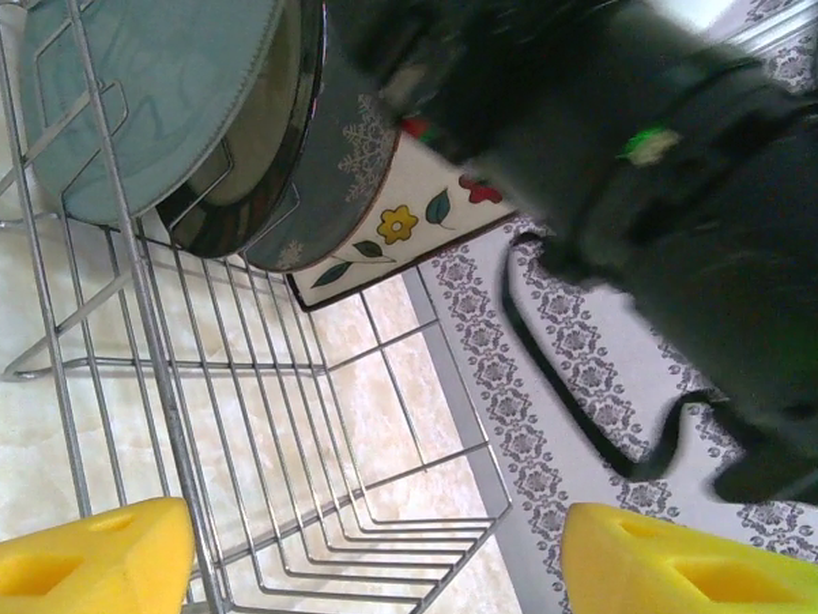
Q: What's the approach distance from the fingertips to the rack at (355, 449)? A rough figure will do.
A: Approximately 34 centimetres.
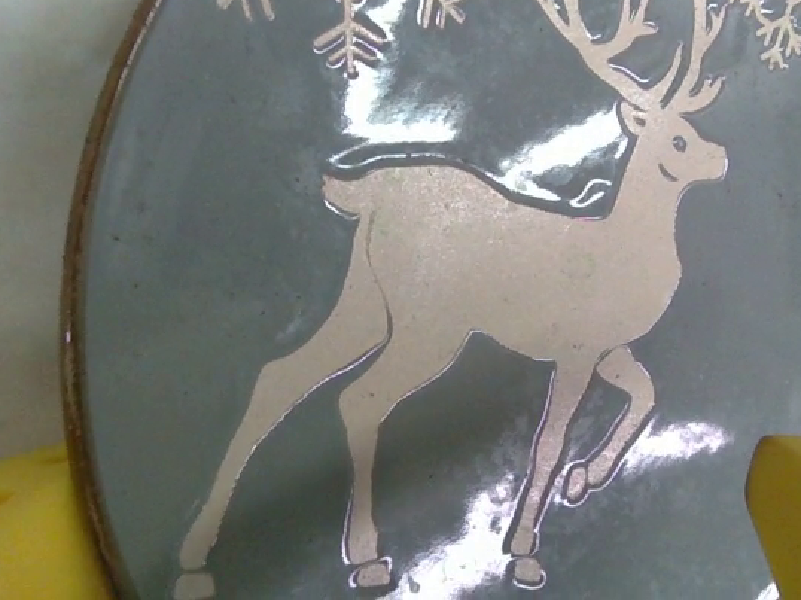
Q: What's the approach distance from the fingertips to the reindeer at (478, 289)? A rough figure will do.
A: Approximately 2 centimetres.
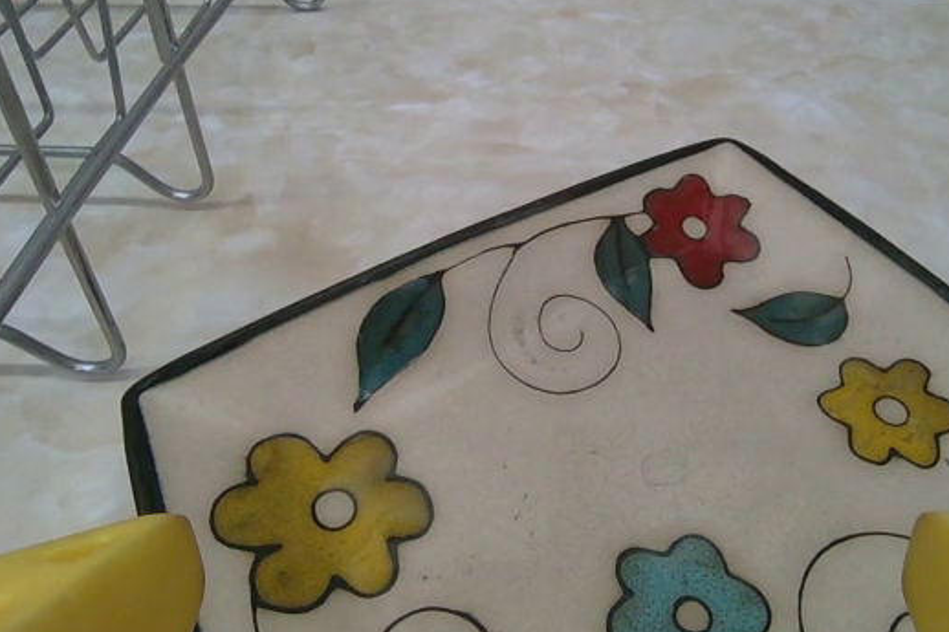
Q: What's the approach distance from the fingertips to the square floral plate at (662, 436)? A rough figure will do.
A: Approximately 8 centimetres.
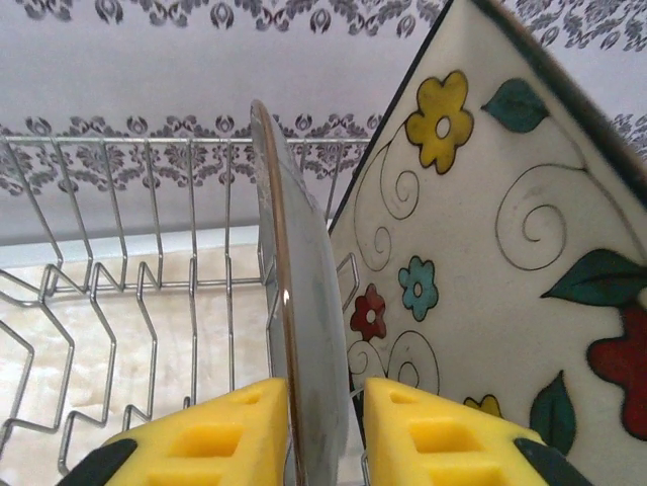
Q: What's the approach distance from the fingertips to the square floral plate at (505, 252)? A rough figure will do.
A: Approximately 8 centimetres.
